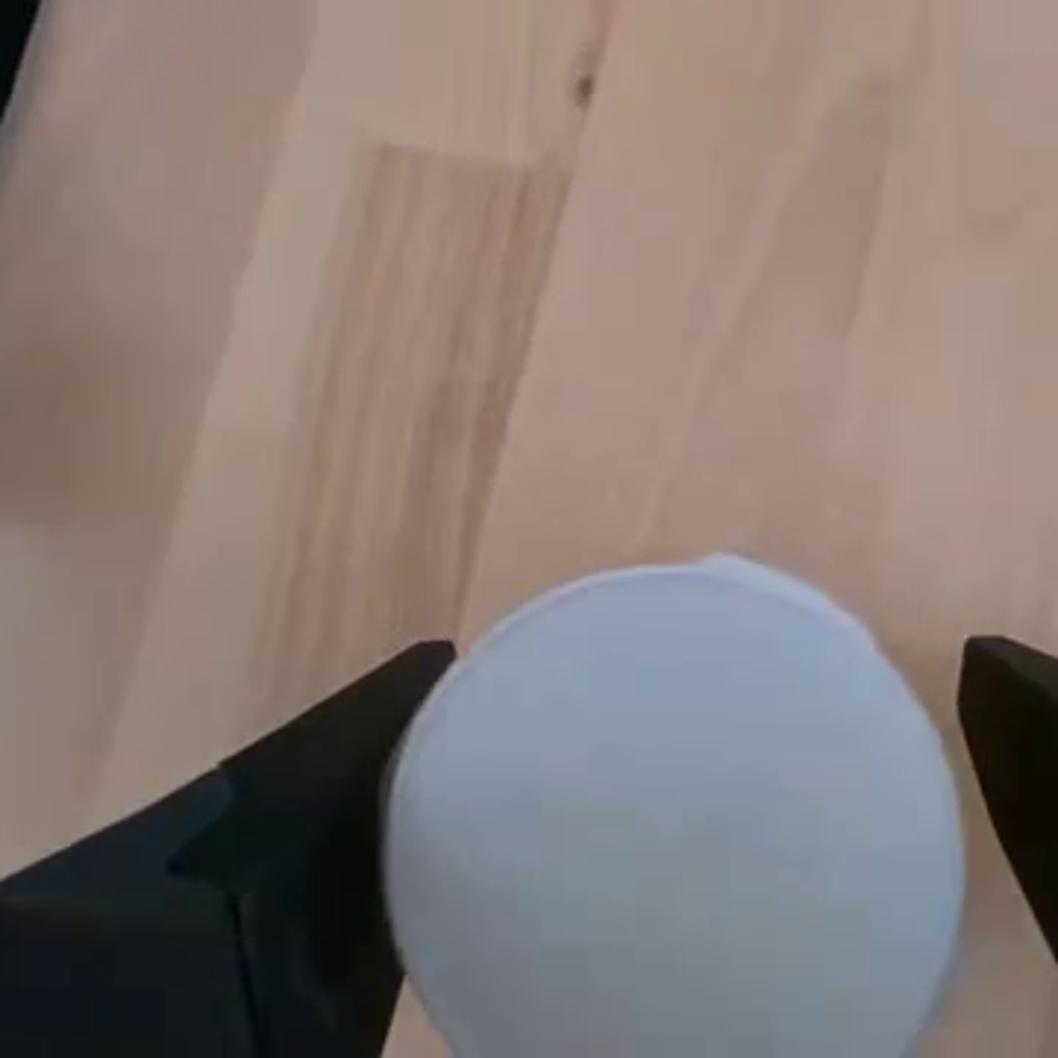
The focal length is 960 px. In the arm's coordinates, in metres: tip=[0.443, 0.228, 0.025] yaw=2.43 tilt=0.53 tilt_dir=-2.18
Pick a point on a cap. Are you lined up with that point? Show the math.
Cap: pixel (671, 794)
Going straight down, the gripper lands at: (725, 691)
Gap right in the picture ~ -0.006 m
Gap up in the picture ~ -0.007 m
Picture right, in the arm's axes = (cos(yaw), sin(yaw)) = (cos(2.43), sin(2.43)) = (-0.757, 0.653)
Picture up, in the arm's axes = (-sin(yaw), cos(yaw)) = (-0.653, -0.757)
Move = gap right * picture right + gap up * picture up = -0.006 * (-0.757, 0.653) + (-0.007) * (-0.653, -0.757) = (0.009, 0.001) m
Target = tip + move = (0.443, 0.228) + (0.009, 0.001) = (0.452, 0.229) m
Distance to move = sqrt(0.009**2 + 0.001**2) = 0.009 m
Lined up (within 0.02 m)? 0.009 < 0.02, so yes
